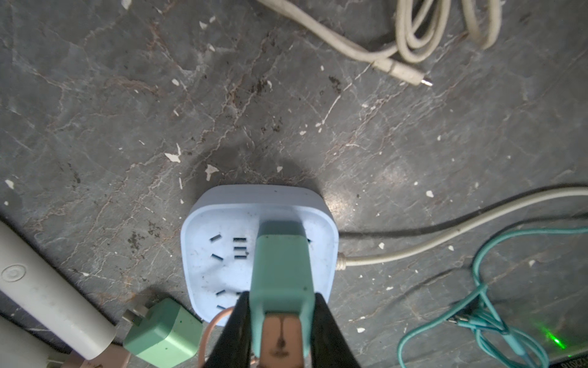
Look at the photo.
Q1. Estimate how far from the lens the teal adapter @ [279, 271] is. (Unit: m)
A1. 0.090

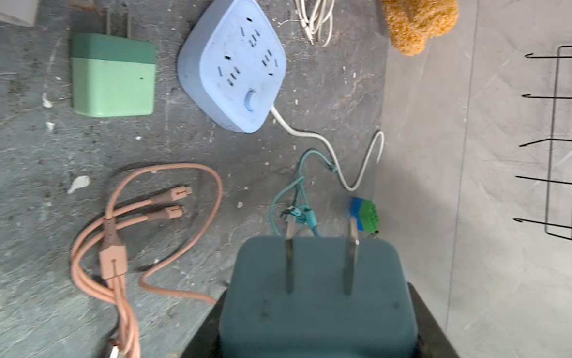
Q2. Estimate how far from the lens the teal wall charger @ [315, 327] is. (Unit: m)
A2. 0.075

